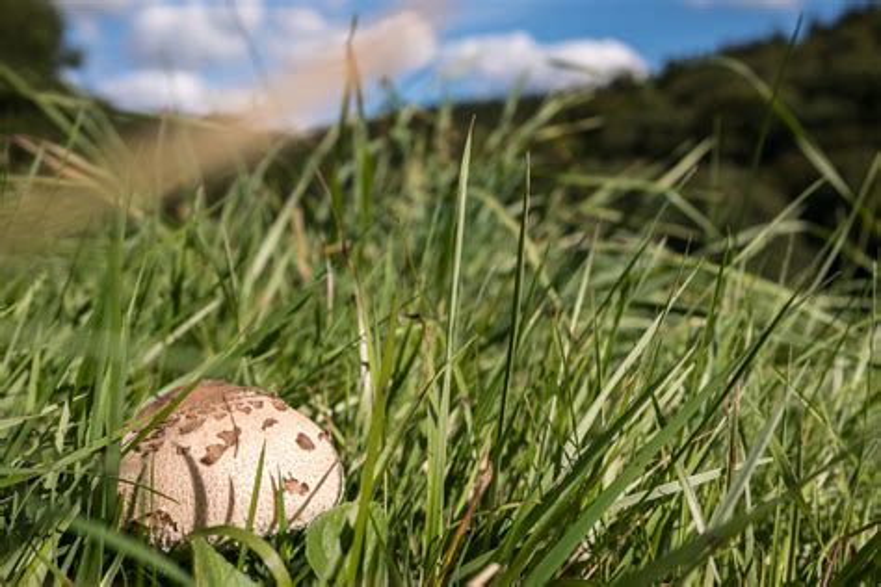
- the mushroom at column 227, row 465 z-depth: 0.543 metres.
